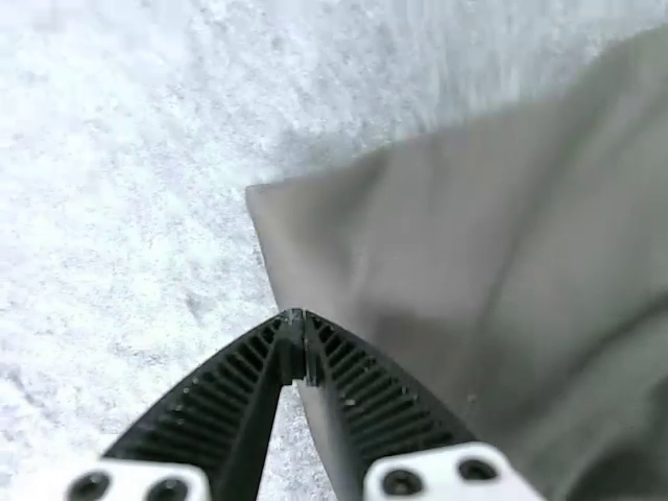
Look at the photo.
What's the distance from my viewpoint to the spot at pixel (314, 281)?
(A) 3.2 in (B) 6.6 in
(B)
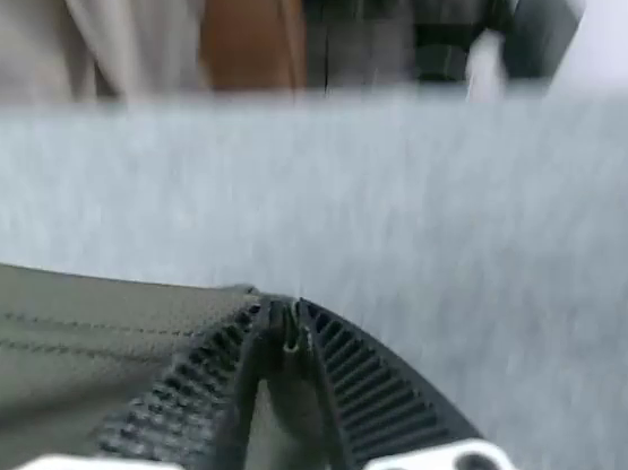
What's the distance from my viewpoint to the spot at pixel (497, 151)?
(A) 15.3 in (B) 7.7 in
(A)
